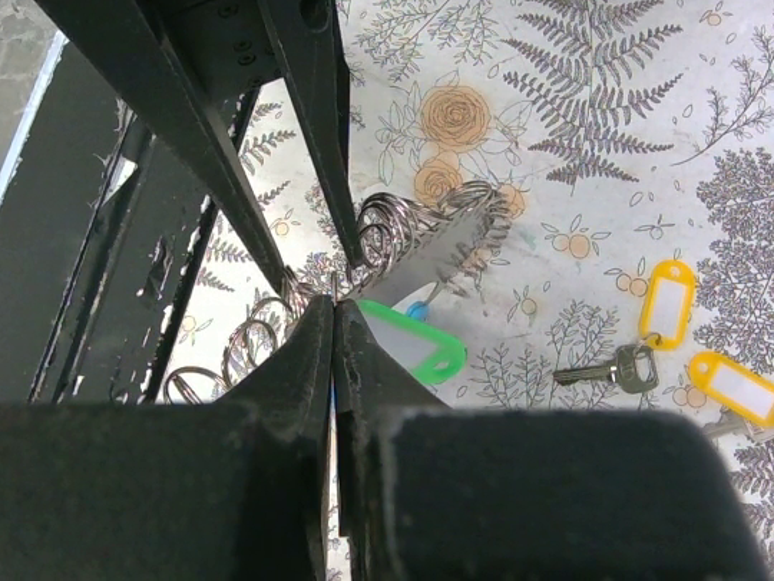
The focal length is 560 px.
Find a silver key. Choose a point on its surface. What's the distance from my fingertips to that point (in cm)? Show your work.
Where the fingertips would meet: at (334, 313), depth ≈ 14.9 cm
Silver key: at (621, 372), depth ≈ 28.7 cm
Ahead = object depth − fingertip depth = 28.7 − 14.9 = 13.8 cm
Right of the fingertips ≈ 14.7 cm
Down from the fingertips ≈ 4.8 cm
Total distance = √(ahead² + right² + down²) = √(13.8² + 14.7² + 4.8²) = 20.7 cm
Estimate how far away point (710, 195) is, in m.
0.300
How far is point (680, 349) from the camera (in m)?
0.287
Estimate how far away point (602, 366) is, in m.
0.288
